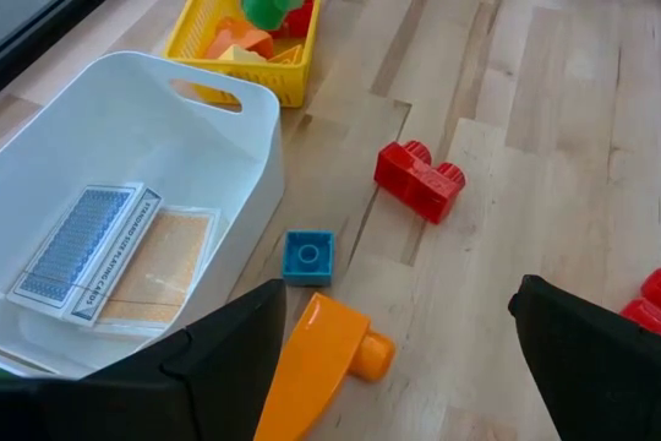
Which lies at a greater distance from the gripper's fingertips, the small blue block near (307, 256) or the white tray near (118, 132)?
the white tray
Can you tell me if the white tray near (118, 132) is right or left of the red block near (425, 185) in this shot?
left
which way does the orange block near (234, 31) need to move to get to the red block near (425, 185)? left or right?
right
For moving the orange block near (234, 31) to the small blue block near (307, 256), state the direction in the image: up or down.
down
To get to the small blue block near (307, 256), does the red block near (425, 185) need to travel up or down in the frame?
down
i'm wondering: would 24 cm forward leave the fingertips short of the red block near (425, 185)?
no
